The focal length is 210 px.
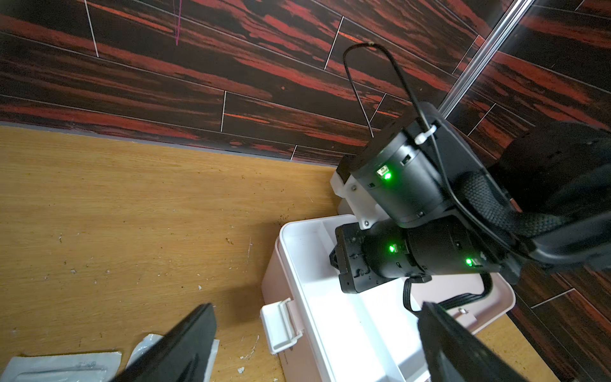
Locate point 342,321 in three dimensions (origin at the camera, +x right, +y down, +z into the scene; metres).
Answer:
(0.035, 0.142, 0.255)

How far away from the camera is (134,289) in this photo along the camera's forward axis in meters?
0.315

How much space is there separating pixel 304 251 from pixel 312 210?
282 millimetres

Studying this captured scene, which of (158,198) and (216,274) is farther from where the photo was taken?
(158,198)

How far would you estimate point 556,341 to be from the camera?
53.5 centimetres

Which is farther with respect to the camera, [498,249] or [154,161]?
[154,161]

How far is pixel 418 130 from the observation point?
0.461ft

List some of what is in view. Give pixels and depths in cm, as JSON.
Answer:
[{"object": "white tray", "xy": [333, 317], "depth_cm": 25.4}]

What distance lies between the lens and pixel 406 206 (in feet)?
0.531

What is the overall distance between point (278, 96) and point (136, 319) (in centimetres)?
50.2

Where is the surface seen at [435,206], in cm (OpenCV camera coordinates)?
(8.8, 0.8, 15.5)

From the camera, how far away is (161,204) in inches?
16.64

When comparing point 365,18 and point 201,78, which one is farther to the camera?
point 365,18

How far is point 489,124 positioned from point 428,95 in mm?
206

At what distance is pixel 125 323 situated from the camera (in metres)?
0.285

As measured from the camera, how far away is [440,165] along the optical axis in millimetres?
143

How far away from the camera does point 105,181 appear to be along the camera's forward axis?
1.350 feet

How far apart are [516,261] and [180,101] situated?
60.8cm
